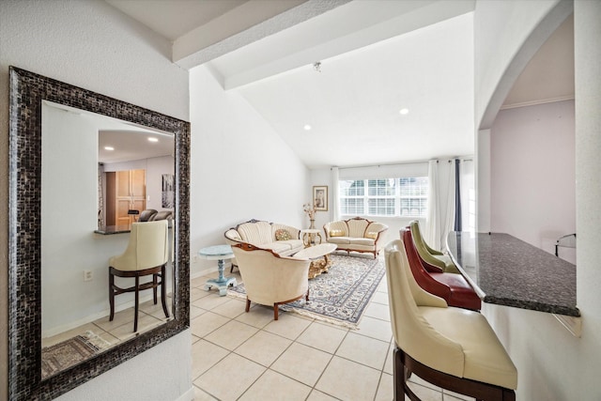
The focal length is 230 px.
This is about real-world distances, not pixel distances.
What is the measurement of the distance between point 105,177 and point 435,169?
6.52 metres

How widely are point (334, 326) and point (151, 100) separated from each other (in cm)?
249

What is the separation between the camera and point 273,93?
476 centimetres

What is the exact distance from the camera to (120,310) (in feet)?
3.89

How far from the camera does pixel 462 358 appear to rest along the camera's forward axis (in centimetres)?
98

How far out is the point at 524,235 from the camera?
94.3 inches

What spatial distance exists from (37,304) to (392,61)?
4.50 metres

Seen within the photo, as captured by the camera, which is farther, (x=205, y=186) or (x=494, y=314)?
(x=205, y=186)

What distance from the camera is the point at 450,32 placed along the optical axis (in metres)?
3.00

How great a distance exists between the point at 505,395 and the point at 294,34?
3.70m

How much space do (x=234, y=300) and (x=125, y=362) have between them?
202 centimetres

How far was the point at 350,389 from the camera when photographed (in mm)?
1600

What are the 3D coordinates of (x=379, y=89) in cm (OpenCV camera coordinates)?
(144, -202, 416)

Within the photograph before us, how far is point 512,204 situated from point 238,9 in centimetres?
300

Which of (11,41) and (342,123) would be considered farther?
(342,123)

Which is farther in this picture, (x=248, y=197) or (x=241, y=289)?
(x=248, y=197)

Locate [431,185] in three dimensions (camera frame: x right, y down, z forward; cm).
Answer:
(335, -38, 584)

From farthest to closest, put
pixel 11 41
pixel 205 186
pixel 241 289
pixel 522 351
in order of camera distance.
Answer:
pixel 205 186 → pixel 241 289 → pixel 522 351 → pixel 11 41

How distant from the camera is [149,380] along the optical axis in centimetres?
127

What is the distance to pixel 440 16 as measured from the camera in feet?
8.53

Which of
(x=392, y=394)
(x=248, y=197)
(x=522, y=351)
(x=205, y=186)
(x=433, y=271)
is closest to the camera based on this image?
(x=522, y=351)

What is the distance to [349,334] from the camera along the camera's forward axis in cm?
226

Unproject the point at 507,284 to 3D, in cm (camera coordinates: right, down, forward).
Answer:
(91, 37, 100)
